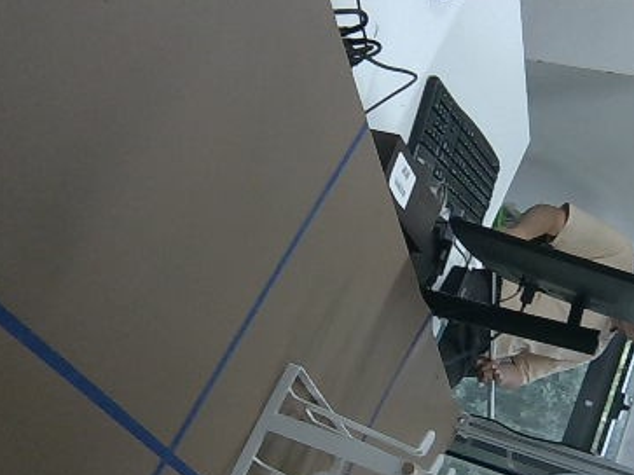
- In the actual world, the surface at column 213, row 72 is how far from the surface at column 315, row 360?
1. 742 mm 2. 373 mm 3. 188 mm
- 2. 373 mm
- Report the depth value at the surface at column 526, row 269.
1. 1152 mm 2. 564 mm
- 1. 1152 mm
- Let me know the depth of the surface at column 227, row 165.
1. 1019 mm 2. 675 mm
- 2. 675 mm
